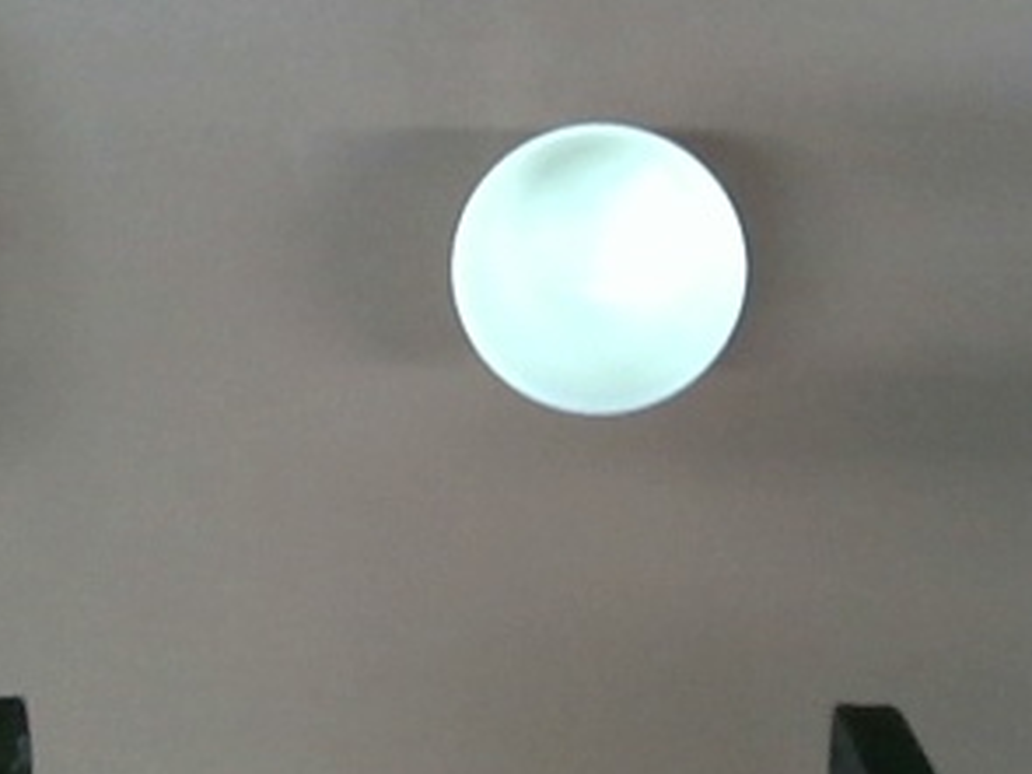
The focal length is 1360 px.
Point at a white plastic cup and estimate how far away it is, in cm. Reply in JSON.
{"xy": [599, 239], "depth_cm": 43.2}
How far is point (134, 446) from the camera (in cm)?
45.7
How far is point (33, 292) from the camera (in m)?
0.447
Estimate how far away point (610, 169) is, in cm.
39.4
